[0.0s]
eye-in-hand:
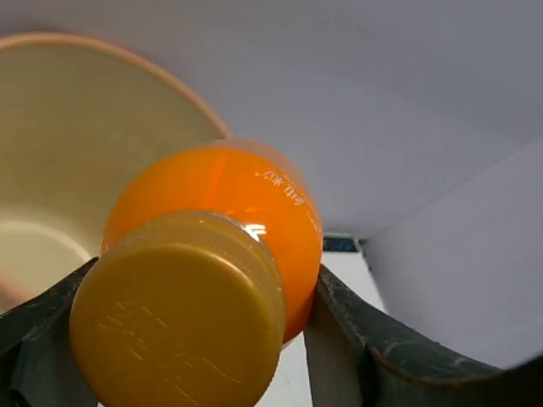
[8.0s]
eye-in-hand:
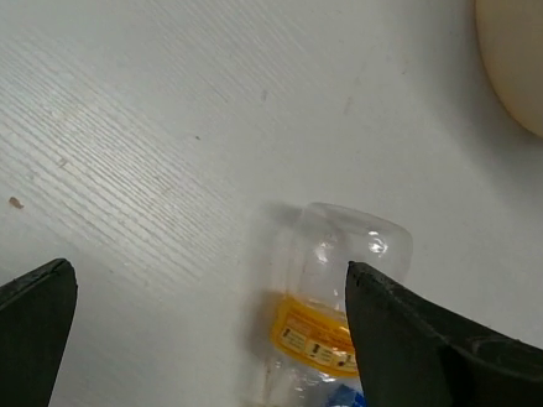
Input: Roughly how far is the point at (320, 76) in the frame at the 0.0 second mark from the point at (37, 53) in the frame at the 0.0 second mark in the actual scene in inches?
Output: 10.8
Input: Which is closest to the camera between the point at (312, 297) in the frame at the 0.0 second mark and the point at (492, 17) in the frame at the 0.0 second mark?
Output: point at (312, 297) in the frame at the 0.0 second mark
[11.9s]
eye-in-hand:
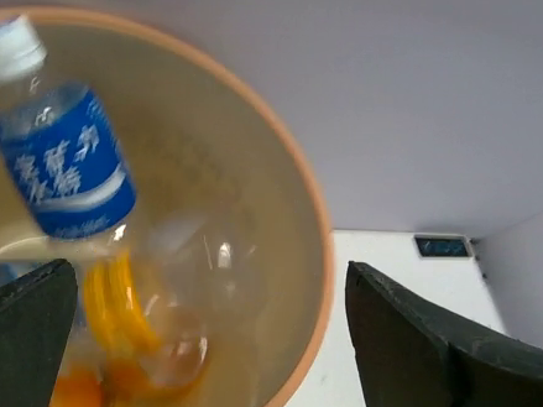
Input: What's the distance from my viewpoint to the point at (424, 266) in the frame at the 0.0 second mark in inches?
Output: 35.1
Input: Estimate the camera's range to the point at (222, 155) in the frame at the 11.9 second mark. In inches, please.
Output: 12.8
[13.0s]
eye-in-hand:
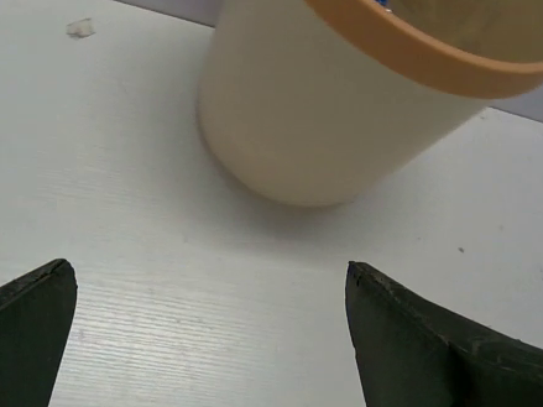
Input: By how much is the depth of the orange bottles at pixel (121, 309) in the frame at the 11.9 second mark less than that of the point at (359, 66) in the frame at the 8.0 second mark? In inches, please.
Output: 3.3
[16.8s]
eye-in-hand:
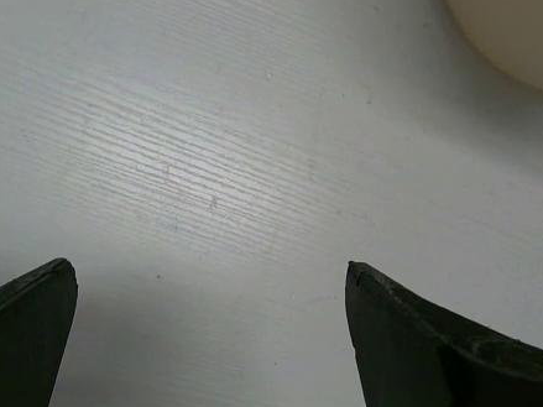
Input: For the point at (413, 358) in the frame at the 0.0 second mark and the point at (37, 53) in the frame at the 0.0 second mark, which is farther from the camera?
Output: point at (37, 53) in the frame at the 0.0 second mark
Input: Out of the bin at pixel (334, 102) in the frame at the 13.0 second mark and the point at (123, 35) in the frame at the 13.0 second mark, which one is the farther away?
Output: point at (123, 35) in the frame at the 13.0 second mark
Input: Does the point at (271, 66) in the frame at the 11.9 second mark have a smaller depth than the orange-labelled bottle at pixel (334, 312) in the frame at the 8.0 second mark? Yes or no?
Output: no
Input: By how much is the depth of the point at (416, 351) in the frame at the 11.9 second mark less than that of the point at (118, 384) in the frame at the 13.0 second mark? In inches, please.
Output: 10.6
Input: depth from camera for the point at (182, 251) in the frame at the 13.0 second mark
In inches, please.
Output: 16.8
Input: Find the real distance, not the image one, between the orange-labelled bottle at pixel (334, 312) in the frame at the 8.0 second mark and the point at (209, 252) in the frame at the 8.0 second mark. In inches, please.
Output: 3.0
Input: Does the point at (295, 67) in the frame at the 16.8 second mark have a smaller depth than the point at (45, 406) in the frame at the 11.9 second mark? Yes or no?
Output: no
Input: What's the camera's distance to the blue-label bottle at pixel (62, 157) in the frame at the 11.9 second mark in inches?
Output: 9.3
